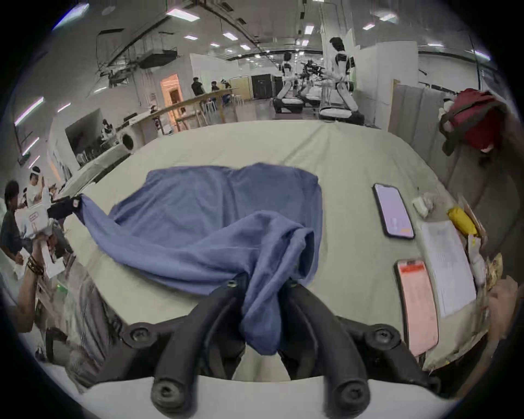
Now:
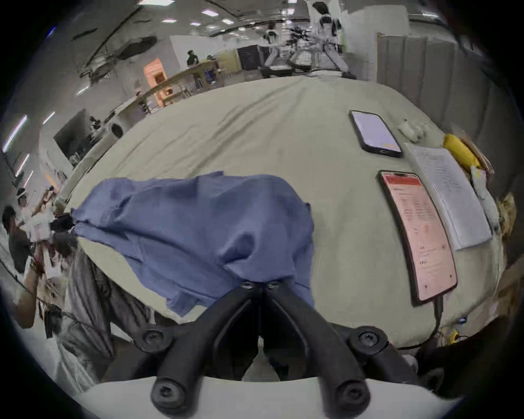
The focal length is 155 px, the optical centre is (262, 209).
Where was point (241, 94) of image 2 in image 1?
[265, 141]
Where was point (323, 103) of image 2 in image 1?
[348, 169]
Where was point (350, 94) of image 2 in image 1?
[370, 154]
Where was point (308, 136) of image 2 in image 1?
[340, 219]
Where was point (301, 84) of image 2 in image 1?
[322, 134]
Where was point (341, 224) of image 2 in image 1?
[364, 311]
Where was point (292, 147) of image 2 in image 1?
[329, 232]
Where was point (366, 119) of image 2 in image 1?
[387, 194]
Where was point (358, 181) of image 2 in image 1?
[379, 271]
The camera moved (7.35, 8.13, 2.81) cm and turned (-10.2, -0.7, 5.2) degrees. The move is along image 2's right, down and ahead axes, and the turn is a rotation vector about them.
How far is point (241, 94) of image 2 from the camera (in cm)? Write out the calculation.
In image 1: (265, 141)
Lens distortion: too large to triangulate
Depth by eye ≈ 51.4 cm
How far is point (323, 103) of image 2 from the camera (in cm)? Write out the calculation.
In image 1: (348, 169)
Lens distortion: too large to triangulate
Depth by eye ≈ 32.9 cm
